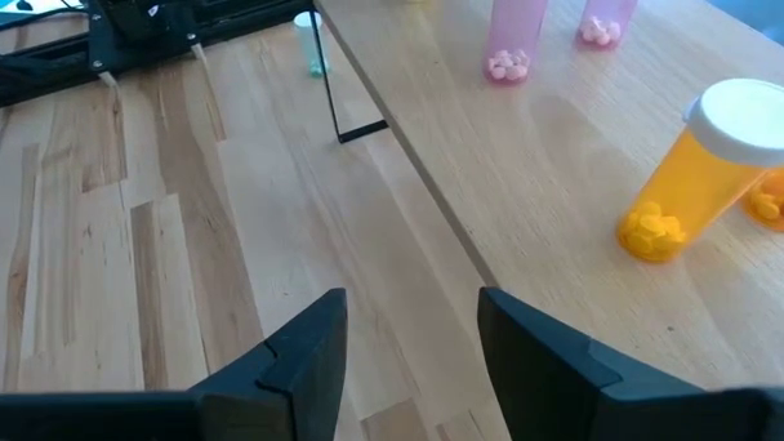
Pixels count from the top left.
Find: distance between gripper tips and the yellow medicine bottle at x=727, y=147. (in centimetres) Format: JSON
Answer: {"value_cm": 8.8}
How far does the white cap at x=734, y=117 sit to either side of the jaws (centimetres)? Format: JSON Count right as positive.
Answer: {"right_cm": 8.0}
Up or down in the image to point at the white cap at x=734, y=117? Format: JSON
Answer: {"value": "up"}
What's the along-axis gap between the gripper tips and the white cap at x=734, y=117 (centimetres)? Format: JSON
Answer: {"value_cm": 1.4}
